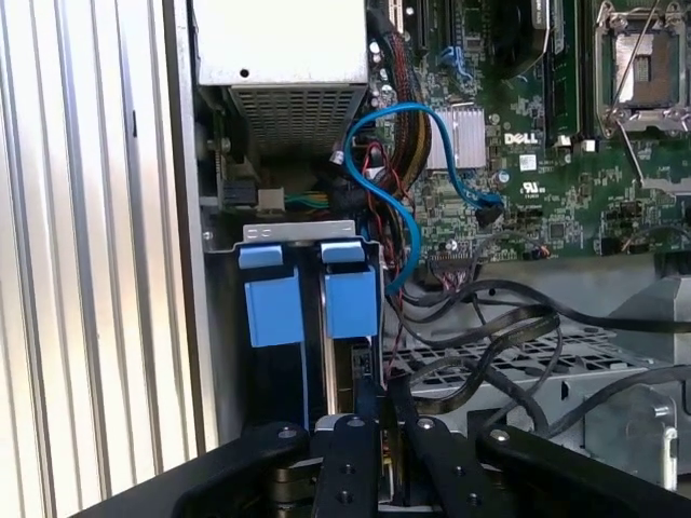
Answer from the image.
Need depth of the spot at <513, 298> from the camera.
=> 340mm
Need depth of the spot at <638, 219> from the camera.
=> 336mm
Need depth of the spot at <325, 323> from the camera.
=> 175mm
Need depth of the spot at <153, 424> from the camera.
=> 315mm
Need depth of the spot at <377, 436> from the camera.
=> 106mm
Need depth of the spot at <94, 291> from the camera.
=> 305mm
